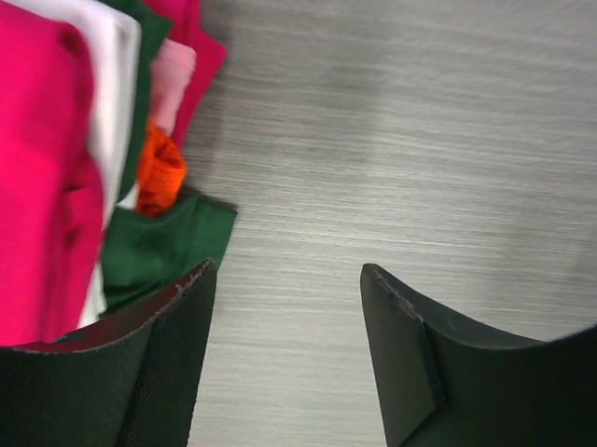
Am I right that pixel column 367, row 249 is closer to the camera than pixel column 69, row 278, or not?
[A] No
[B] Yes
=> [A] No
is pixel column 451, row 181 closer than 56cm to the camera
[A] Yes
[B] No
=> [A] Yes
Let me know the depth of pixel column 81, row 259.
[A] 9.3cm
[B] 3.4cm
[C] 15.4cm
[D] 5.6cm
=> [C] 15.4cm
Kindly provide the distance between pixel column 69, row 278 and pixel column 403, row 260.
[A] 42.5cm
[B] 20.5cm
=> [B] 20.5cm
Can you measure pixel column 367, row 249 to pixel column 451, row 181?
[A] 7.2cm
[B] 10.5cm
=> [A] 7.2cm
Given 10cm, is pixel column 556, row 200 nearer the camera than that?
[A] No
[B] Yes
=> [A] No
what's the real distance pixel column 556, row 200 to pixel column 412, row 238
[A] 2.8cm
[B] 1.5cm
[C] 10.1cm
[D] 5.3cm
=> [C] 10.1cm
